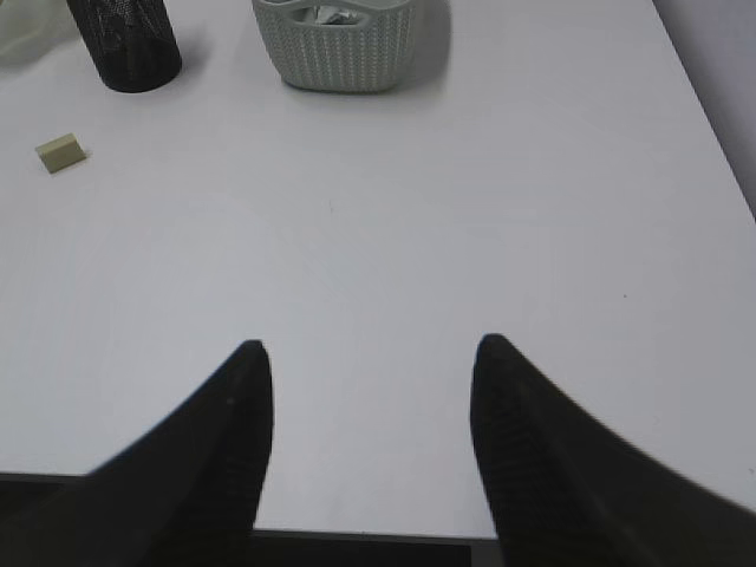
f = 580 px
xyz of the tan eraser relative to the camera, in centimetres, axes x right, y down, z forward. [-25.7, -8.8, 47.1]
